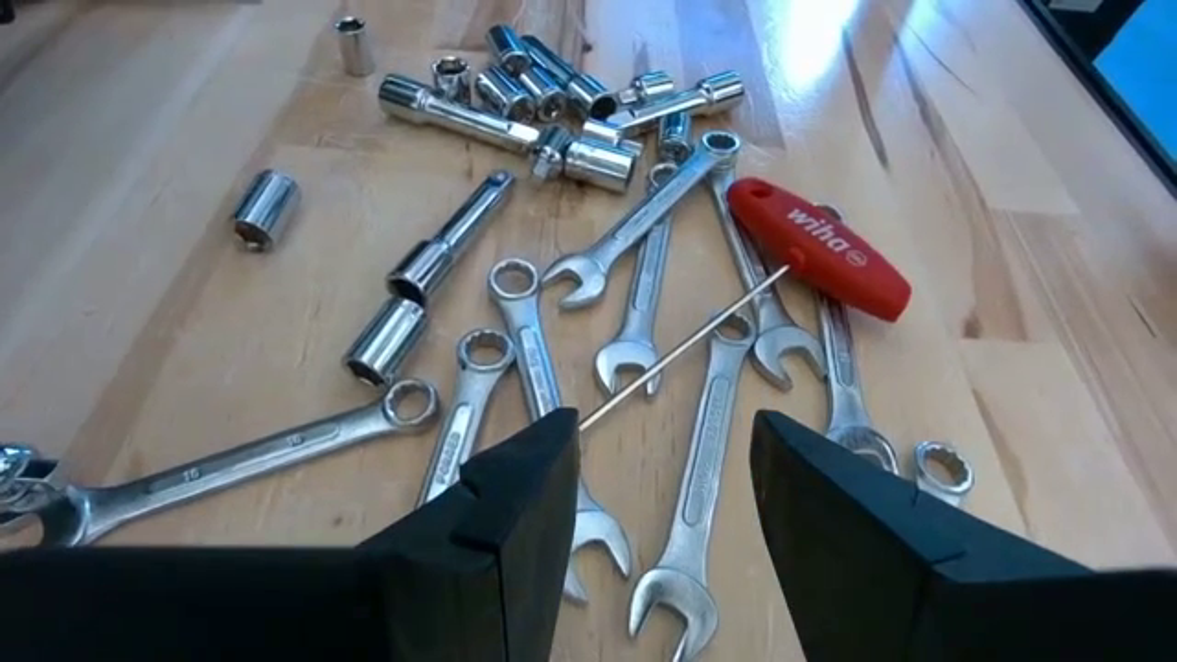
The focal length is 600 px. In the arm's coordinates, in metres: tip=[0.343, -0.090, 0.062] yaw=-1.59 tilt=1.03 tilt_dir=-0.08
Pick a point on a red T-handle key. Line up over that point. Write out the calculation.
Red T-handle key: at (832, 258)
Spot straight below the gripper: (609, 557)
Error right in the picture ≈ 0.078 m
Error up in the picture ≈ 0.100 m
Picture right, in the arm's axes = (cos(yaw), sin(yaw)) = (cos(-1.59), sin(-1.59)) = (-0.019, -1.000)
Picture up, in the arm's axes = (-sin(yaw), cos(yaw)) = (1.000, -0.019)
Move = error right × picture right + error up × picture up = 0.078 × (-0.019, -1.000) + 0.100 × (1.000, -0.019) = (0.099, -0.080) m
New position = tip + move = (0.343, -0.090) + (0.099, -0.080) = (0.442, -0.170) m
Distance to move = √(0.099² + (-0.080)²) = 0.127 m
Lined up before the move (within 0.02 m)? 0.127 ≥ 0.02, so no
